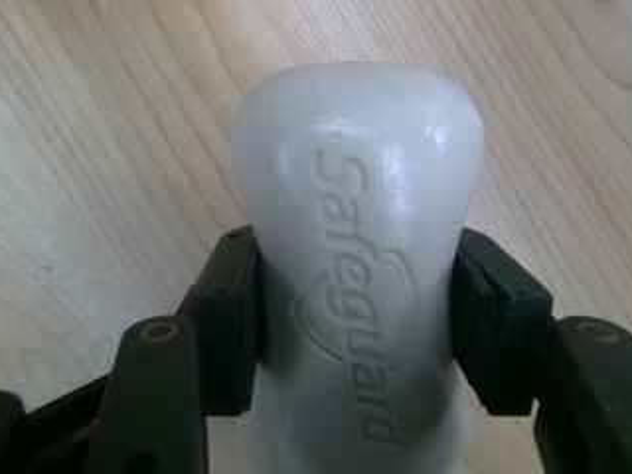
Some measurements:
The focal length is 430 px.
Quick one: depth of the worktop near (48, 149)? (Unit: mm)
140 millimetres

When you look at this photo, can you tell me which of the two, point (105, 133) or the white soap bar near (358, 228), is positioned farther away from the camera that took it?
point (105, 133)

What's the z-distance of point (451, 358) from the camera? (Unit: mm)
85 millimetres

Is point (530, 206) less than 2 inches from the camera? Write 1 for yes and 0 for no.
0

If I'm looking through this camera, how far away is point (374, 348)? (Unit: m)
0.077 metres

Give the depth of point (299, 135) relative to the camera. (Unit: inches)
2.8 inches

